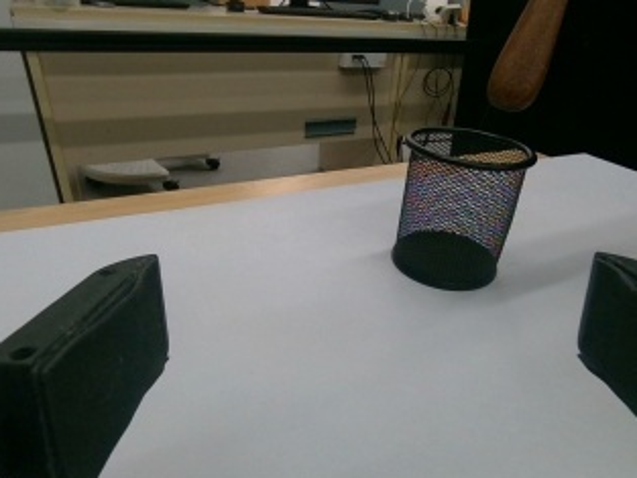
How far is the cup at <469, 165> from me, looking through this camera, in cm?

Close to 27.6cm.

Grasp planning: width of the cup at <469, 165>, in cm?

7.5cm

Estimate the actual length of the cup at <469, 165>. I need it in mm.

124mm or so.

